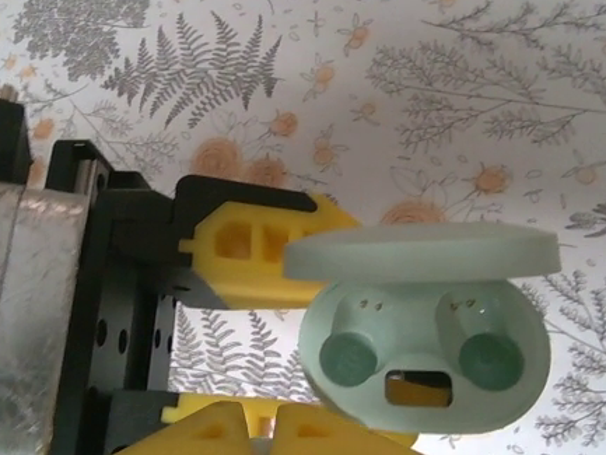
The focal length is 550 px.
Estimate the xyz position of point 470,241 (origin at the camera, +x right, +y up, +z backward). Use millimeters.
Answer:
(32, -3, -108)

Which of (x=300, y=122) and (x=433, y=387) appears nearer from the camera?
(x=433, y=387)

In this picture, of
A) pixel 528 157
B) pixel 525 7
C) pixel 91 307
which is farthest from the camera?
pixel 525 7

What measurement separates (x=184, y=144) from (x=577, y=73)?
25.9cm

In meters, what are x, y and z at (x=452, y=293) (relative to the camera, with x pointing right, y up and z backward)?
(0.037, -0.016, -0.139)

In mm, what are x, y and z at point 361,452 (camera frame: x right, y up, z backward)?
(8, -30, -74)

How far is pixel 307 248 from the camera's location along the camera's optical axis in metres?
0.12

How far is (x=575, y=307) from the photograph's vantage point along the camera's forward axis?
0.983ft

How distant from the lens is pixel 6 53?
1.613 ft

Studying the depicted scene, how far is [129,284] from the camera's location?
148 mm

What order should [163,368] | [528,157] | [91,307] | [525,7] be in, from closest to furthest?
[91,307], [163,368], [528,157], [525,7]

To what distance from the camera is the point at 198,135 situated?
0.40 meters

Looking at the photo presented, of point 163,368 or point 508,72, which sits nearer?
point 163,368

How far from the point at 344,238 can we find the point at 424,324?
0.03 meters

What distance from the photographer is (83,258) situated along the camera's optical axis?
0.13 m

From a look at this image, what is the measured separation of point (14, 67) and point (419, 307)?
1.593 feet

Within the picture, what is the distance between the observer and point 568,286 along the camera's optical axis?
0.30 meters

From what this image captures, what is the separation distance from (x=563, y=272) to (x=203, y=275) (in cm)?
23.2

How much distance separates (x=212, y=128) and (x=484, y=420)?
0.31 m

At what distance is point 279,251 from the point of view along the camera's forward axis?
0.15 meters

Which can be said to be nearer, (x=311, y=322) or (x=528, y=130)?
(x=311, y=322)

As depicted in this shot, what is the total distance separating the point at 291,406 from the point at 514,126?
289 millimetres

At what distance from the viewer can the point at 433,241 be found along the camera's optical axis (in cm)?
10.9
